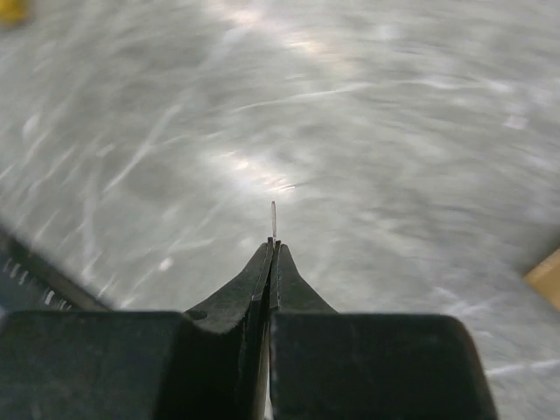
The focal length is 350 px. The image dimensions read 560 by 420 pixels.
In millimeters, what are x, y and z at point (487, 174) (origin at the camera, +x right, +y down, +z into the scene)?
(114, -19, 194)

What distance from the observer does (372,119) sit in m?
0.209

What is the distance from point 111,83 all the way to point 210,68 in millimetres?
90

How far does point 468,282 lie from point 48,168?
355mm

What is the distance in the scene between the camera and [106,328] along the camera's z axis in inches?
1.30

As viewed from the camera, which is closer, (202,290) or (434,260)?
(434,260)

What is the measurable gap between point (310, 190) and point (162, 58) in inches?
5.70

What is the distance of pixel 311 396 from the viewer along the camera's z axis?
0.029 meters

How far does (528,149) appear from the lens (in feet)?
0.607

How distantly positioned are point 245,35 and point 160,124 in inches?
3.64

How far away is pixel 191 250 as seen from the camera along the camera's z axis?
0.276 metres

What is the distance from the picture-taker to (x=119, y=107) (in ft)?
0.887

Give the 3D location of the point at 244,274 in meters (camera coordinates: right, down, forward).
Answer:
(-0.013, 0.020, 0.104)

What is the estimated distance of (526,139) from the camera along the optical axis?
184 mm

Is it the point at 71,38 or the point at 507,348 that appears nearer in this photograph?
the point at 507,348

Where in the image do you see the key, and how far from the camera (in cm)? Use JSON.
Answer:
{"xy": [273, 214], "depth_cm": 24.5}

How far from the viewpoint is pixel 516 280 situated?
20.0 centimetres

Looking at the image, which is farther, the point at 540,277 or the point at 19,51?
the point at 19,51
